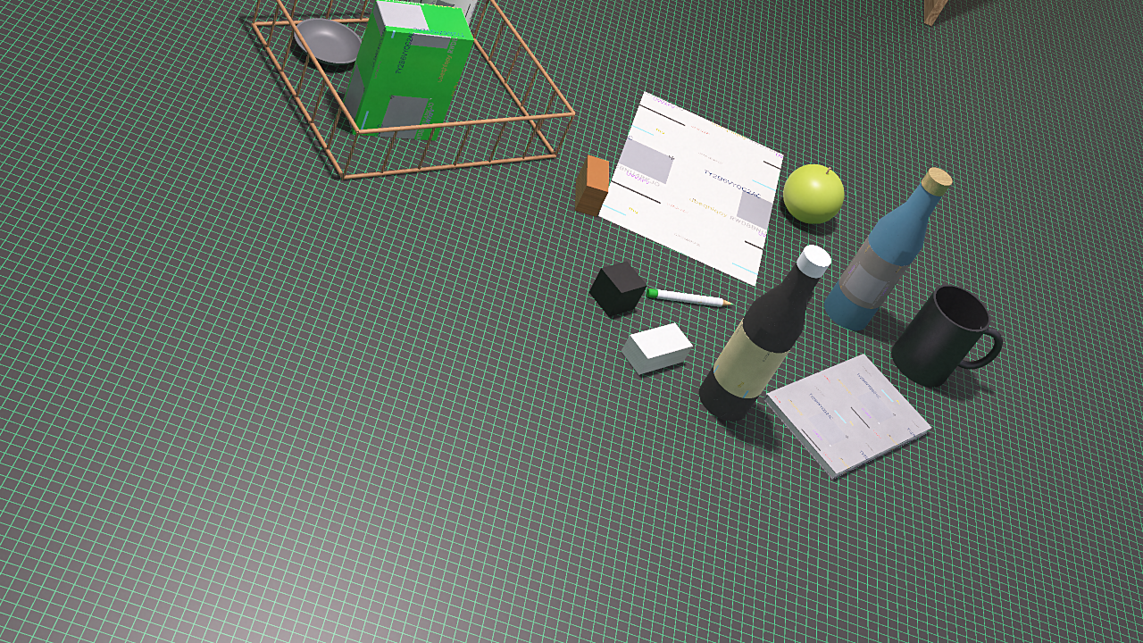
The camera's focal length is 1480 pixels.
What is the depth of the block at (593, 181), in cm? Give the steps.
Actual size ≈ 6.9 cm
Edges: (584, 213), (600, 159)
Size in the image = √((600 − 584)² + (213 − 159)²) = 56 px
Depth = focal length × actual size ÷ size in the image = 1480 × 6.9 ÷ 56 = 182.4 cm
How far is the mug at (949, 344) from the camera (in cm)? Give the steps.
Actual size ≈ 12.3 cm
Edges: (920, 384), (981, 302)
Size in the image = √((981 − 920)² + (384 − 302)²) = 102 px
Depth = focal length × actual size ÷ size in the image = 1480 × 12.3 ÷ 102 = 178.5 cm
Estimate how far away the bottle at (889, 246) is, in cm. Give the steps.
Actual size ≈ 5.8 cm
Edges: (870, 233), (911, 261)
Size in the image = √((911 − 870)² + (261 − 233)²) = 50 px
Depth = focal length × actual size ÷ size in the image = 1480 × 5.8 ÷ 50 = 171.7 cm
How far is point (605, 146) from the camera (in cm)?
189.8
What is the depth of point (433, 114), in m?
1.749
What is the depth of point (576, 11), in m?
2.095
